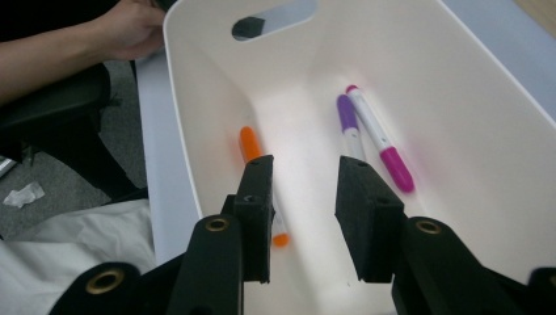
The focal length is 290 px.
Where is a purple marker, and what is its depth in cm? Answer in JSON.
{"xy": [348, 120], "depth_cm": 30.1}
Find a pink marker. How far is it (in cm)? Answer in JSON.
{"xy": [391, 158], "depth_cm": 27.7}
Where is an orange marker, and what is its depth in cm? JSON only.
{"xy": [245, 133], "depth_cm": 31.2}
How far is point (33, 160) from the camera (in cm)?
122.8
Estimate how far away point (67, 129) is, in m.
0.409
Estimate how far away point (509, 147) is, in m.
0.171
